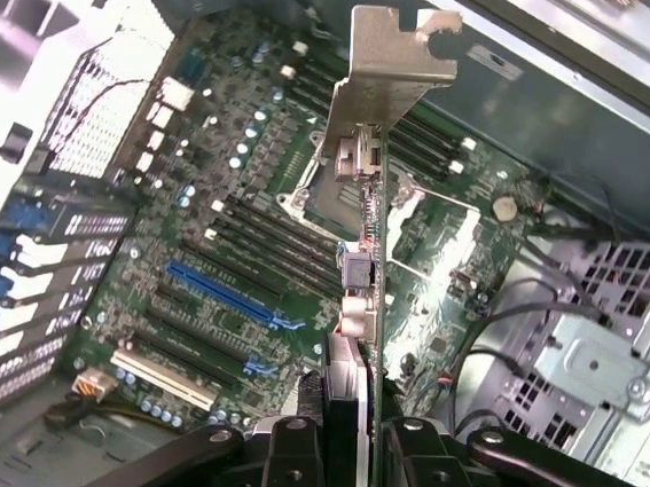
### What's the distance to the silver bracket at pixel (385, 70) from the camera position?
9 centimetres from the camera.

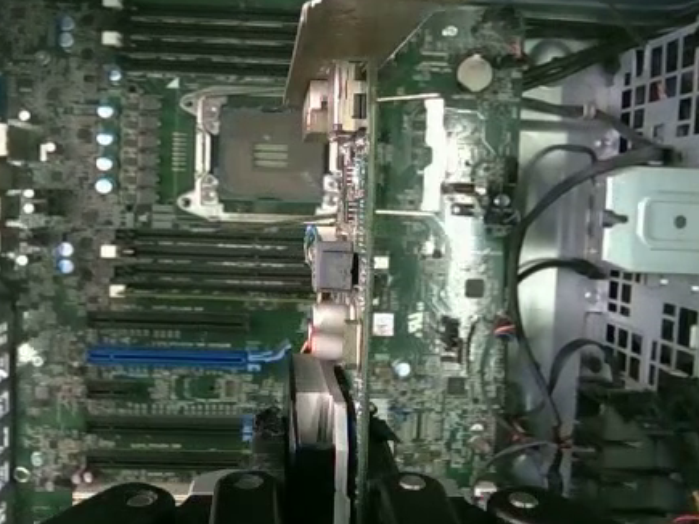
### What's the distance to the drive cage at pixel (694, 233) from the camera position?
31 centimetres from the camera.

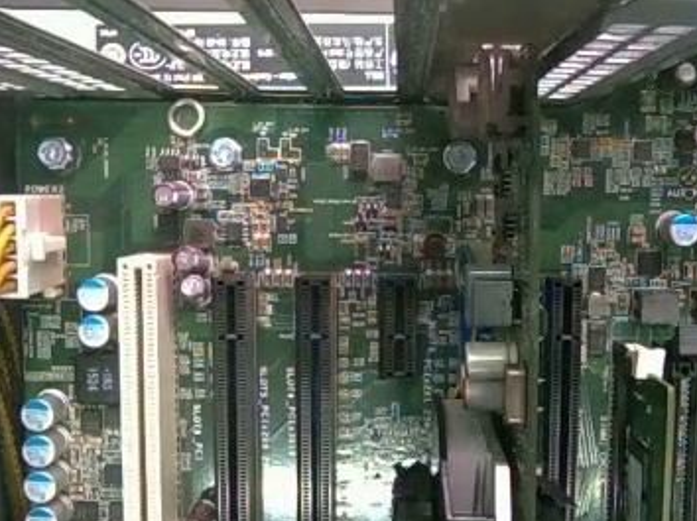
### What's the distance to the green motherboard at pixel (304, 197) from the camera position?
20 centimetres from the camera.

